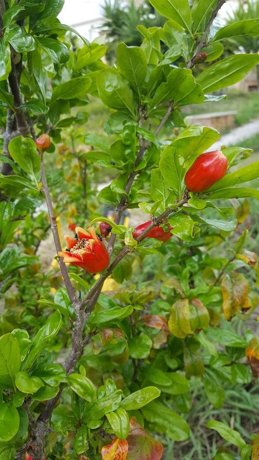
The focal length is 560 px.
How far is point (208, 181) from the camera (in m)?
0.314
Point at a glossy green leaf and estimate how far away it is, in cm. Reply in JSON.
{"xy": [43, 338], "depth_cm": 33.6}
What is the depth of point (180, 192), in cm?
32.7
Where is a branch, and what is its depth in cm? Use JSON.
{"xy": [135, 173], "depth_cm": 40.9}
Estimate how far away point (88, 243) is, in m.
0.349
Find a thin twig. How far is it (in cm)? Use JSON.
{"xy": [56, 233], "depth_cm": 37.7}
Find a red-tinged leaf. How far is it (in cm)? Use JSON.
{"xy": [235, 294], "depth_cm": 46.1}
